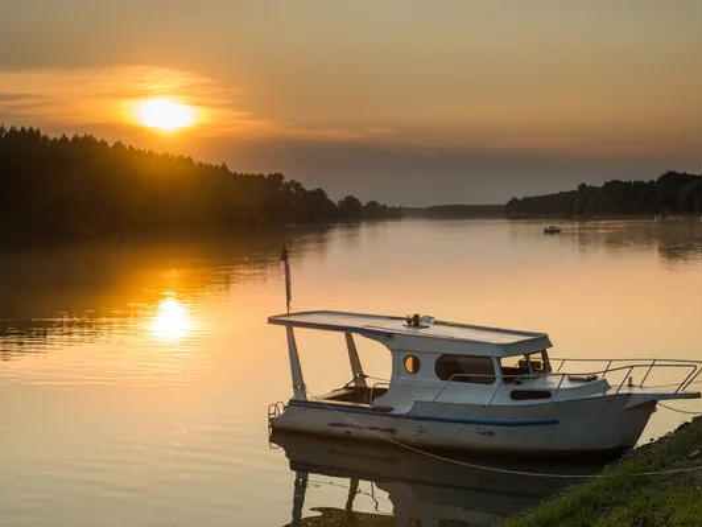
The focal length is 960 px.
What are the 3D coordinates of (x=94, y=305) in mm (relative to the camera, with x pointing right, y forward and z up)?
(-15337, 57407, -2525)

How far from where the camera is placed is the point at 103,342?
139 ft

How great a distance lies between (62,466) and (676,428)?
14742 mm

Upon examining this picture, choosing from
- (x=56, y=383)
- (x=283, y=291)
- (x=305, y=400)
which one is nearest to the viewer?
(x=305, y=400)

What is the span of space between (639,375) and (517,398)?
1040cm

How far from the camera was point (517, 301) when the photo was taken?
184 ft

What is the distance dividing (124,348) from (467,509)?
2414 cm

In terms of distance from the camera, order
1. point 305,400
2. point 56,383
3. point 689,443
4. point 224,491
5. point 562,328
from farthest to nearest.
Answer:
1. point 562,328
2. point 56,383
3. point 305,400
4. point 224,491
5. point 689,443

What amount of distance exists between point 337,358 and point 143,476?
14.5 metres

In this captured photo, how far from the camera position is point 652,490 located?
1492 centimetres

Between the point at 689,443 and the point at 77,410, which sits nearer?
the point at 689,443

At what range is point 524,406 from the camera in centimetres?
2242

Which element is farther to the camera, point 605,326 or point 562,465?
point 605,326

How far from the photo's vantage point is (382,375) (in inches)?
1279

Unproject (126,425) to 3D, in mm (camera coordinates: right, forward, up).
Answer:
(-6299, 26902, -4544)

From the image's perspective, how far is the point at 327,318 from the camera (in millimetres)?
26808

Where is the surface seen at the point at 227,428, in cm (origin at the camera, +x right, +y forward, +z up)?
(-342, 2666, -457)

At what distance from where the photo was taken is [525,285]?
67.1 m

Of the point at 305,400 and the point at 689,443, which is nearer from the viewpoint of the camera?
the point at 689,443

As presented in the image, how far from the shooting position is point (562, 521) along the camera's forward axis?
1472 cm

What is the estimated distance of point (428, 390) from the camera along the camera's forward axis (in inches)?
942

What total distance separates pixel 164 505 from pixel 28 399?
1189 centimetres

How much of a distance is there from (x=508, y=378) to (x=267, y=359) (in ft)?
51.2
